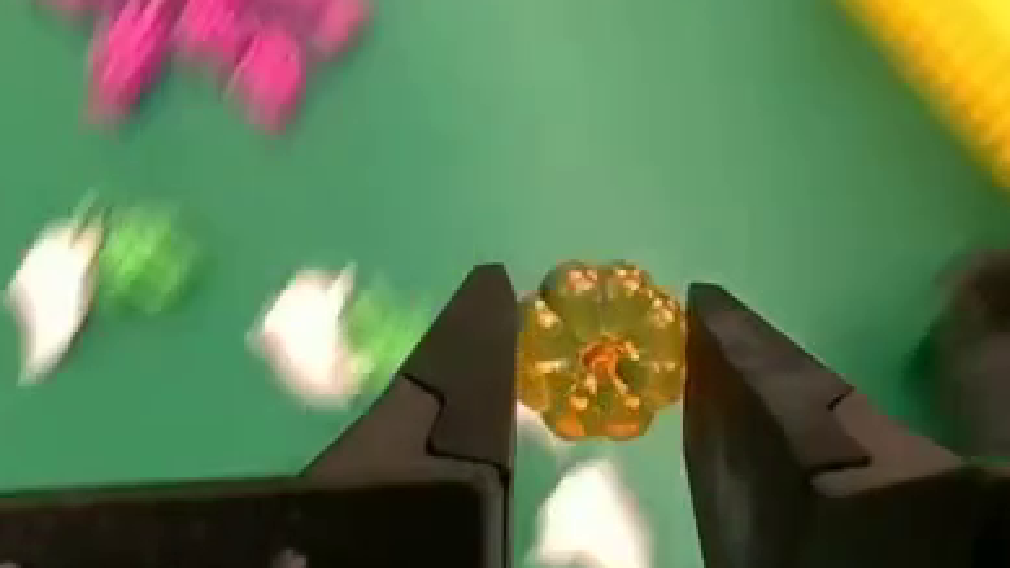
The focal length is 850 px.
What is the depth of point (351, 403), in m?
0.213
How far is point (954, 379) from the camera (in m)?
0.201
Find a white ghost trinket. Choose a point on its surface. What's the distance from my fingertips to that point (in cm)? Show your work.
Where the fingertips would meet: pixel (601, 321), depth ≈ 10.9 cm
White ghost trinket: pixel (50, 291), depth ≈ 21.7 cm
Ahead = object depth − fingertip depth = 21.7 − 10.9 = 10.8 cm
Right of the fingertips ≈ -13.2 cm
Down from the fingertips ≈ 1.1 cm
Distance = √(ahead² + right² + down²) = √(10.8² + (-13.2)² + 1.1²) = 17.1 cm
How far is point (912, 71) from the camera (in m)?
0.254
